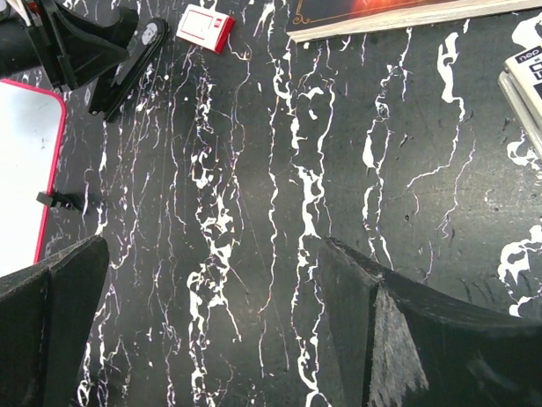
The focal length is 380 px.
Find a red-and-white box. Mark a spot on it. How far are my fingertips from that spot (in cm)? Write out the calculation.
Where the fingertips would meet: at (210, 244), depth ≈ 14.9 cm
Red-and-white box: at (205, 27), depth ≈ 42.2 cm
Forward = object depth - fingertip depth = 42.2 - 14.9 = 27.3 cm
Right of the fingertips ≈ -2.0 cm
Down from the fingertips ≈ -20.8 cm
Straight-line distance = √(forward² + right² + down²) = √(27.3² + (-2.0)² + (-20.8)²) = 34.4 cm
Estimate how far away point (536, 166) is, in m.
0.248
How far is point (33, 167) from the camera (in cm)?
53.1
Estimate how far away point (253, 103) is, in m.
0.389
